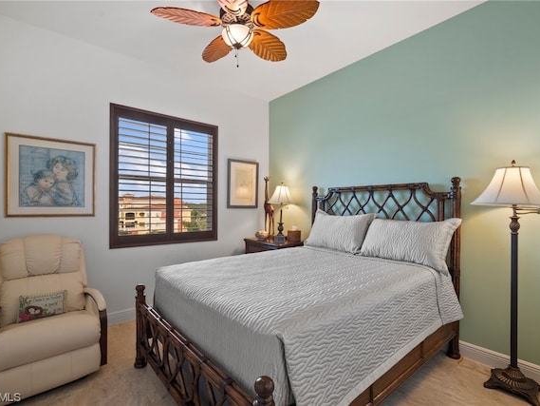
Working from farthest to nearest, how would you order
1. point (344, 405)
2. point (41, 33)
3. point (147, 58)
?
point (147, 58) > point (41, 33) > point (344, 405)

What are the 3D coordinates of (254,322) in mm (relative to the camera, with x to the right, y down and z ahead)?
(-70, 536, 1201)

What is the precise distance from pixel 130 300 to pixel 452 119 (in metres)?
3.79

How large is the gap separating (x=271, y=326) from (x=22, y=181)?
2.68 metres

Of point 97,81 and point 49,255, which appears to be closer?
point 49,255

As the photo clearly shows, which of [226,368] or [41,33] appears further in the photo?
[41,33]

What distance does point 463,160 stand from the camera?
2.41 metres

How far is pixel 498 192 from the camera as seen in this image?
1.91 m

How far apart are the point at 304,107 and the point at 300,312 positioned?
10.5 ft

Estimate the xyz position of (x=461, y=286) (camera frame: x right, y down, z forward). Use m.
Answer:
(1.69, 0.74, 2.42)

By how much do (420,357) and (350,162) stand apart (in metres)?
2.09

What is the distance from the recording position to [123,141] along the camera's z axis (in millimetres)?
3011

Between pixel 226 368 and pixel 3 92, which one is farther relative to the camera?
pixel 3 92

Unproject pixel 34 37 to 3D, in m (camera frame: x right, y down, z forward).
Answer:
(-2.21, -1.55, 2.45)

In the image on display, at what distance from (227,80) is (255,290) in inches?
118

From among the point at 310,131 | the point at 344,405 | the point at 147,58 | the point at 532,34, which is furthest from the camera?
the point at 310,131

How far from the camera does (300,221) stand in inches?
155

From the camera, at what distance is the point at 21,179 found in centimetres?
237

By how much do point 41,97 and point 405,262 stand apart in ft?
11.9

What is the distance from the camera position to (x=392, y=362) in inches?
60.8

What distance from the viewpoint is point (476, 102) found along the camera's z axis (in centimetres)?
234

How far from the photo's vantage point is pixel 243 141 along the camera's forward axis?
4.10 metres

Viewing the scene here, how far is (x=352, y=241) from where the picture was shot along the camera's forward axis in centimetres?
268
